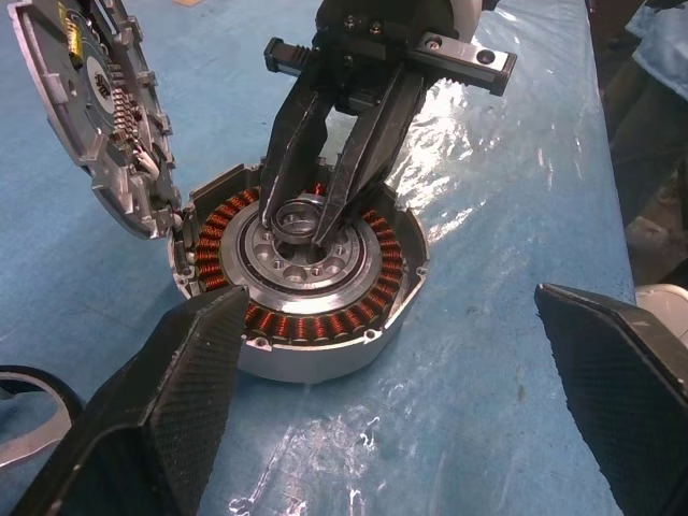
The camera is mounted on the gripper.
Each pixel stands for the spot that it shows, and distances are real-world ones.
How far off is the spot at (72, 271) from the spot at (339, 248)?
about 10.8 centimetres
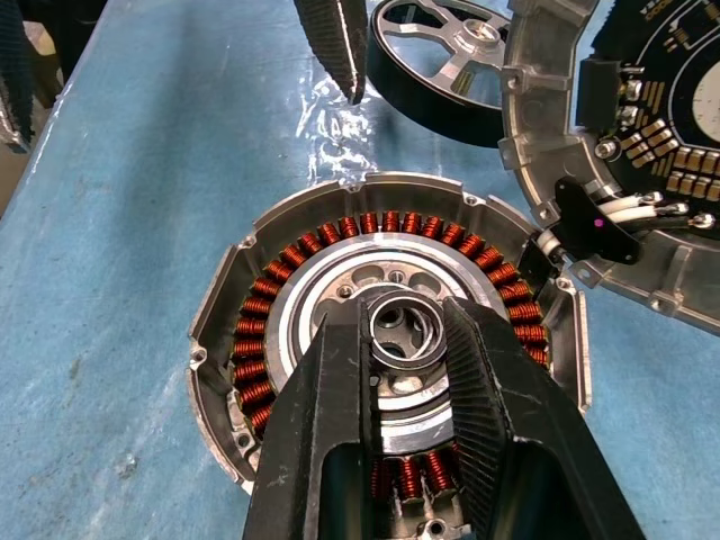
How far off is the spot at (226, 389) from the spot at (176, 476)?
about 3.0 centimetres
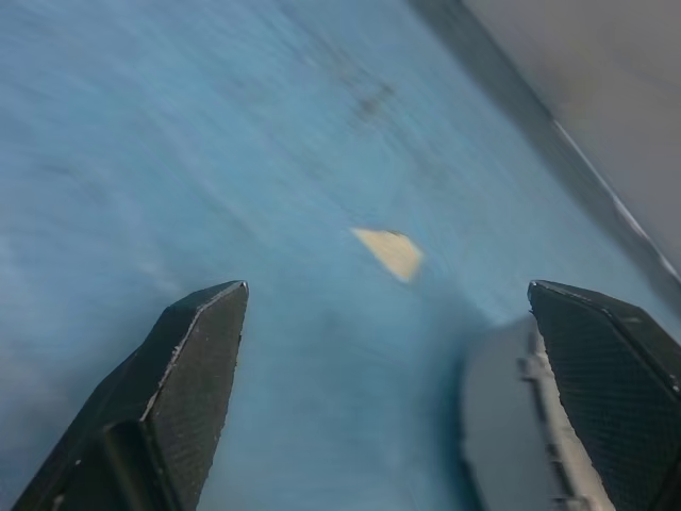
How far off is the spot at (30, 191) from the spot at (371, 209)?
about 12.4 centimetres
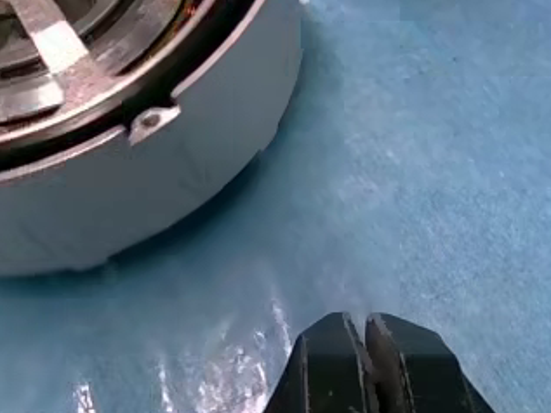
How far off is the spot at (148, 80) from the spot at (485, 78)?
about 6.5 centimetres
